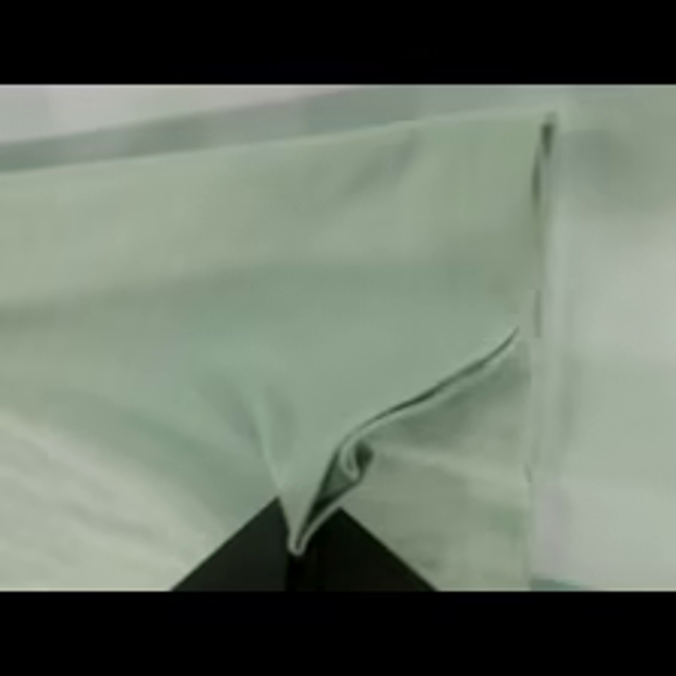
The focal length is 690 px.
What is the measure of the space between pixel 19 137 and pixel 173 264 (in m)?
0.111

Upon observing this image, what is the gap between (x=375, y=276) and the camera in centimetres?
22.3

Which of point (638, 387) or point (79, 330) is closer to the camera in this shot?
point (638, 387)

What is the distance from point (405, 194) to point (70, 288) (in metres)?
0.138

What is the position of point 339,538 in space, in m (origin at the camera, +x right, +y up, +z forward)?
(0.010, -0.037, 0.157)

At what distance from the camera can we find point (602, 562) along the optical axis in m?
0.228

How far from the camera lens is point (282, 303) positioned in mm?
238

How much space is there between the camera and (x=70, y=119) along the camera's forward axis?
28.4cm

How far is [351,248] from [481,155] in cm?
4.8

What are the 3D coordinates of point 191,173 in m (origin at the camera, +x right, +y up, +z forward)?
(-0.036, 0.071, 0.244)

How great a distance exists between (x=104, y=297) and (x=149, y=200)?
0.042 metres

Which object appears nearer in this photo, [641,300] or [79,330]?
[641,300]

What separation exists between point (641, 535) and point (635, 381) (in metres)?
0.051

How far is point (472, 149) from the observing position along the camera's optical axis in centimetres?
20.1

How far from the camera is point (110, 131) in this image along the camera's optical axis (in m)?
0.274

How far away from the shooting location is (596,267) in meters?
0.197

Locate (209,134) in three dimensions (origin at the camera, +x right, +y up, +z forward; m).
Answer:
(-0.030, 0.087, 0.250)

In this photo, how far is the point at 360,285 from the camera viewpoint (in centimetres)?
22.5

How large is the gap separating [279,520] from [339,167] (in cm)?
11.5

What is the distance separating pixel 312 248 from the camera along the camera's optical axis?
22.9 centimetres

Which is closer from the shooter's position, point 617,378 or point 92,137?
point 617,378
